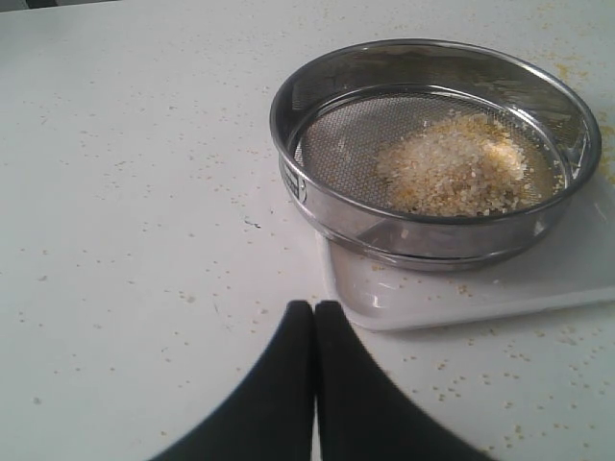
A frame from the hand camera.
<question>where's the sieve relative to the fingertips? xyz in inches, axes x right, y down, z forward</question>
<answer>(1.8, -4.9, 10.9)</answer>
